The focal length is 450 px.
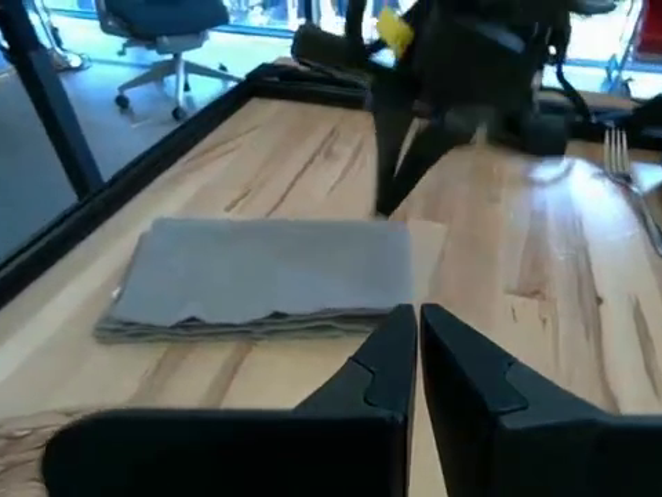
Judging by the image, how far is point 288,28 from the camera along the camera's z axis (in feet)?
10.89

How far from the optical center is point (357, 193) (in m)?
0.47

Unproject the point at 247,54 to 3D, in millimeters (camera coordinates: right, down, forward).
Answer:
(-574, -1350, 3171)

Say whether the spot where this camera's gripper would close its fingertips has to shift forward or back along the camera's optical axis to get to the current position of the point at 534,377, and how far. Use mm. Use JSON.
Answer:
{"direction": "back", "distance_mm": 42}

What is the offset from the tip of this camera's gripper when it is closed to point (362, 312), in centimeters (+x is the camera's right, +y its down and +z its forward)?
(0.4, 2.8, 22.7)

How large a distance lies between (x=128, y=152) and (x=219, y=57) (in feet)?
3.97

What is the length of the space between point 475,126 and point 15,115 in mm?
3088

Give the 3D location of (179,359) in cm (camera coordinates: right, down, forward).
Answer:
(-10.6, 7.9, 32.5)

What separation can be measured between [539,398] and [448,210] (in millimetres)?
401

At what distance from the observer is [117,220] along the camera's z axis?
0.45 meters

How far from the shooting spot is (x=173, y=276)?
0.37 metres

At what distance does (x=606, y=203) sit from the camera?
1.481 feet

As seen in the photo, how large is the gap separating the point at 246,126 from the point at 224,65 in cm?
271.2

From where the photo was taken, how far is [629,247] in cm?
39.7

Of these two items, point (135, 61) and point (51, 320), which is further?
point (135, 61)

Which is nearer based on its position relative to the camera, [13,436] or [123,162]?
[13,436]

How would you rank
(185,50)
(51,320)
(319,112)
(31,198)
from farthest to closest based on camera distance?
(185,50) → (31,198) → (319,112) → (51,320)

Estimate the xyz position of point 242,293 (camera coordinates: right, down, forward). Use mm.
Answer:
(-70, 36, 364)

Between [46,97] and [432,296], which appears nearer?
[432,296]

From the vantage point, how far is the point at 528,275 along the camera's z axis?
14.73 inches

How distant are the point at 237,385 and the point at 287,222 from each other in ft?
0.57

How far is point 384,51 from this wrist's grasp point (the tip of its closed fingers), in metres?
0.22

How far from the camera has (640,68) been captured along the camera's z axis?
2334mm

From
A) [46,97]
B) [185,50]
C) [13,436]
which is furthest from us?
[185,50]

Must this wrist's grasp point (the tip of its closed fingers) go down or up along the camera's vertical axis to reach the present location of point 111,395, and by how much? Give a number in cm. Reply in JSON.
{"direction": "down", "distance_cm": 7.7}

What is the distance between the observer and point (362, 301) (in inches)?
13.75

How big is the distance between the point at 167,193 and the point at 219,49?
3.18 metres
